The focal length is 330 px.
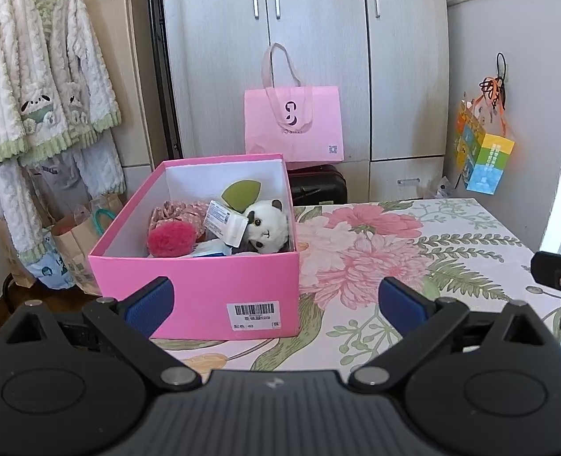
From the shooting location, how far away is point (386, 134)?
1172 mm

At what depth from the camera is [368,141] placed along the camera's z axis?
1181 mm

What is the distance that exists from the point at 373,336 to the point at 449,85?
119.6cm

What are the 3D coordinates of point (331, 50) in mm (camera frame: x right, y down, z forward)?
(180, -606, 1004)

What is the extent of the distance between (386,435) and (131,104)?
4.420 ft

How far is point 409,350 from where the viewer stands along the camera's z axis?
0.070 m

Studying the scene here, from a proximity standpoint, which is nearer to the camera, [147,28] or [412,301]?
[412,301]

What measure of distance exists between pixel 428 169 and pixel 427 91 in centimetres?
32.7

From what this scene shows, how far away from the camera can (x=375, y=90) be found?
1.085 meters

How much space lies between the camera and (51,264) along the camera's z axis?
1.090 metres

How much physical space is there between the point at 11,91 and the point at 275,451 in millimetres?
1013

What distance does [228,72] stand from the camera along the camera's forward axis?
3.347 feet

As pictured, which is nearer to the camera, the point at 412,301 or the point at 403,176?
the point at 412,301

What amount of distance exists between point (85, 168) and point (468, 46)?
1.535m

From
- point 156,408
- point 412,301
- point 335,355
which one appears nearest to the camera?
point 156,408

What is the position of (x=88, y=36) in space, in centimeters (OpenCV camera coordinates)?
(-67.3, -65.8, 86.3)

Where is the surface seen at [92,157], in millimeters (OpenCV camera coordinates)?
(-739, -268, 1122)

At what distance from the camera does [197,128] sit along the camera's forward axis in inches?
43.62

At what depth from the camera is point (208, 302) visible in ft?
0.988

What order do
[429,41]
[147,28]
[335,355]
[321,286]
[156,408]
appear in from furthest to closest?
[147,28] → [429,41] → [321,286] → [335,355] → [156,408]

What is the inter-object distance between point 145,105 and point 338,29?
0.789 metres

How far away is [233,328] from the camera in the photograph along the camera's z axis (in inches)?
12.69

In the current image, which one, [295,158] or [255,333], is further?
[295,158]
